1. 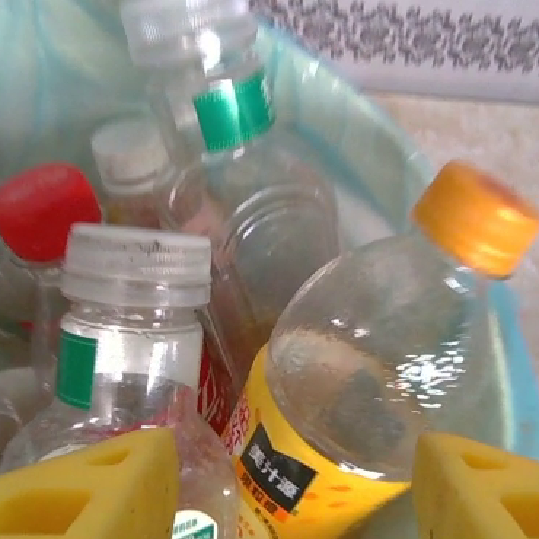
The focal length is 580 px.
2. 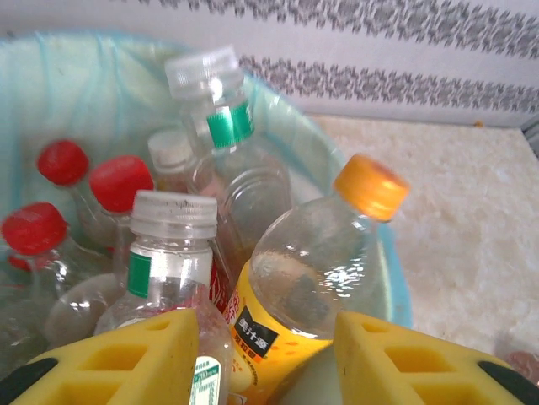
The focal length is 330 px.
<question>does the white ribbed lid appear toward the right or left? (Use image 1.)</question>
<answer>left</answer>
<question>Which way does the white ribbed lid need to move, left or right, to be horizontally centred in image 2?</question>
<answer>right</answer>
